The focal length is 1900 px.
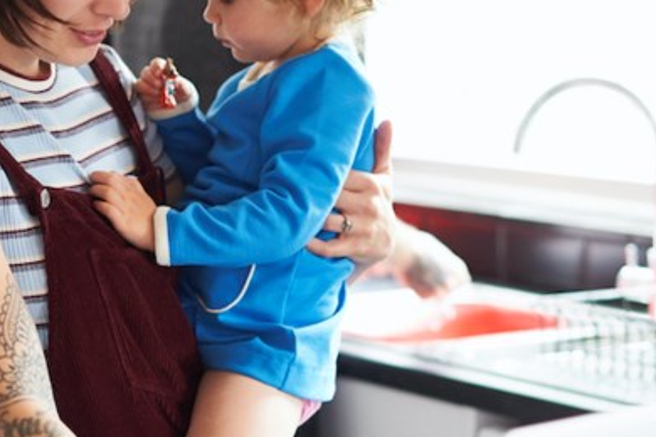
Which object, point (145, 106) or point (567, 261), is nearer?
point (145, 106)

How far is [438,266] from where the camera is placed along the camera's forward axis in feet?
9.53

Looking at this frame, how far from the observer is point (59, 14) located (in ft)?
5.20

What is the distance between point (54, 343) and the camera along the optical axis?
1666 millimetres

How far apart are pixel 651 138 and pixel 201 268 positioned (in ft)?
5.67

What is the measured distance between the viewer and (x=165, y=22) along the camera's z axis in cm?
274

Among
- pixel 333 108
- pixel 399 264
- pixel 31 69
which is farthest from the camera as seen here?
pixel 399 264

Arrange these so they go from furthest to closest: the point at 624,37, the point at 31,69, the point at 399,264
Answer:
the point at 624,37, the point at 399,264, the point at 31,69

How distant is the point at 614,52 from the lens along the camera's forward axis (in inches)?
139

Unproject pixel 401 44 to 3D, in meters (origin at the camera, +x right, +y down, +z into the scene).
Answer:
(0.15, -0.36, 4.00)

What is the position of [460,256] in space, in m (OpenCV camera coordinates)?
(0.25, 0.07, 3.61)

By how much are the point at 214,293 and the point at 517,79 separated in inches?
74.3

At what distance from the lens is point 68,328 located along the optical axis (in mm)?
1671

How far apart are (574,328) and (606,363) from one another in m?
0.13

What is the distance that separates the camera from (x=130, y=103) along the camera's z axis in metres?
1.84

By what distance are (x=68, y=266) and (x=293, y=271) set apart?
387 millimetres

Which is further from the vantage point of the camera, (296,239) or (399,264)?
(399,264)

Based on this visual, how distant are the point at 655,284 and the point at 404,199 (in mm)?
856

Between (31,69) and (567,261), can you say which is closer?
(31,69)

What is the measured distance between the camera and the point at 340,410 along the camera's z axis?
9.98 ft

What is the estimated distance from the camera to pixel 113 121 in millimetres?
1801

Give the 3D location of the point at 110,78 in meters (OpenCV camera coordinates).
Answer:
(-0.21, -0.13, 1.80)

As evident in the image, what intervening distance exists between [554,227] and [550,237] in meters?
0.02
